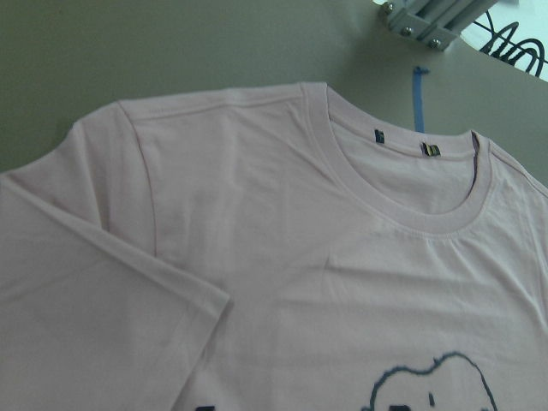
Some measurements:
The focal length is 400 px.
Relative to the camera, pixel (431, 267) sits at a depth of 29.8 centimeters.
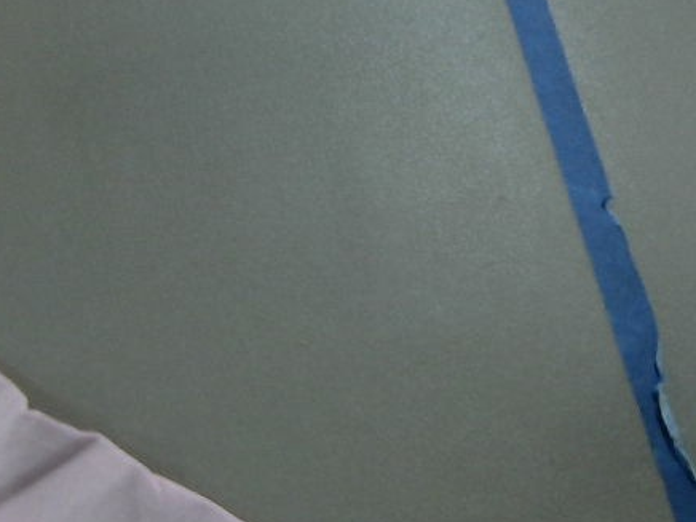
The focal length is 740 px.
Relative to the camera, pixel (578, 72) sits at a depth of 18.5 centimeters.
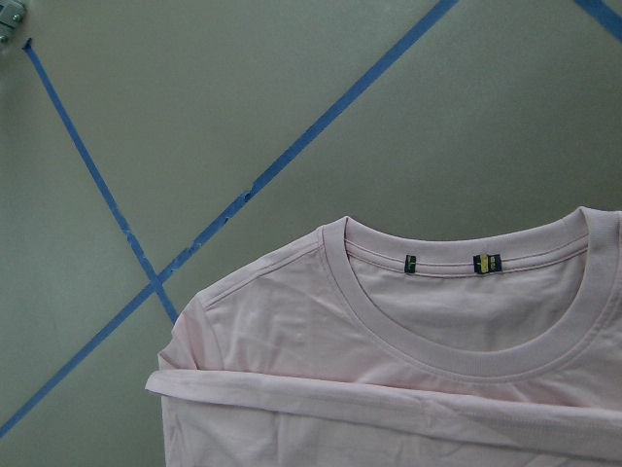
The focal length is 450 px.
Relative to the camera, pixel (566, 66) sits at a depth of 28.4 centimeters.
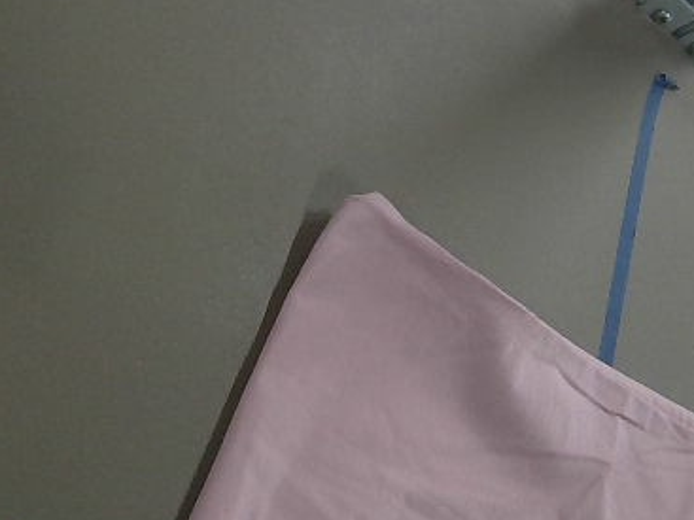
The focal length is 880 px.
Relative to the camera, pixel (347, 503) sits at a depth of 33.0 centimeters.
